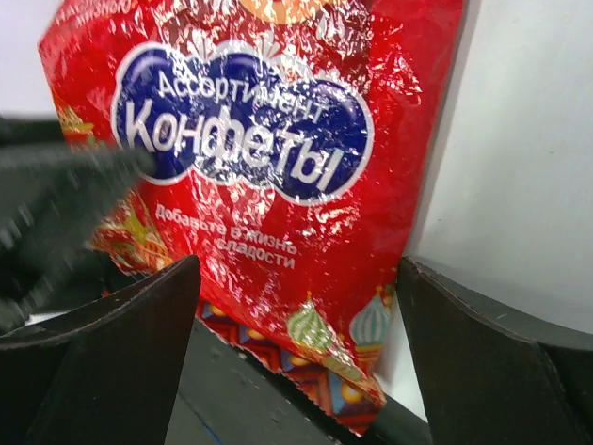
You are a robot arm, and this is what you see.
Q1. the depth at point column 216, row 50 (m)?
A1. 0.148 meters

Q2. Where along the depth axis is point column 507, row 46, counting from the camera (m)?
A2. 0.126 meters

Q3. Estimate the distance that separates point column 507, row 46 and point column 556, row 253. [m]
A3. 0.073 meters

Q4. camera to point column 556, row 253 longer than camera to point column 140, row 39?
A4. no

Q5. How far from the camera would you say point column 67, row 259 is (m)?
A5. 0.162 meters

Q6. What's the depth to point column 223, row 69 (m)?
A6. 0.149 meters

Q7. Find the distance between point column 288, row 312 and the camera. [m]
A7. 0.157 meters

